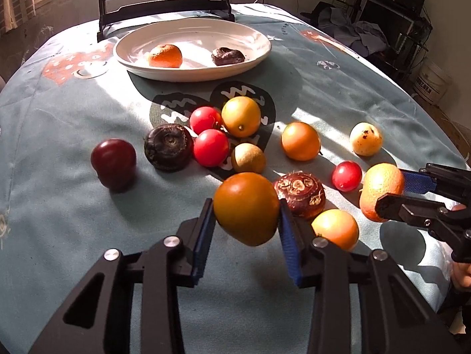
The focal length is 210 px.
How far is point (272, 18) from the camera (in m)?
0.537
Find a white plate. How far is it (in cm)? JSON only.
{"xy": [195, 36], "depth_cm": 35.2}
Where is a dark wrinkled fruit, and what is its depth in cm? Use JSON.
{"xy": [168, 146], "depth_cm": 16.0}
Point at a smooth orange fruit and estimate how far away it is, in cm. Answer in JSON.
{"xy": [246, 200], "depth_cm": 10.0}
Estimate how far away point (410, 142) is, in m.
0.242
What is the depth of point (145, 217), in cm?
13.5
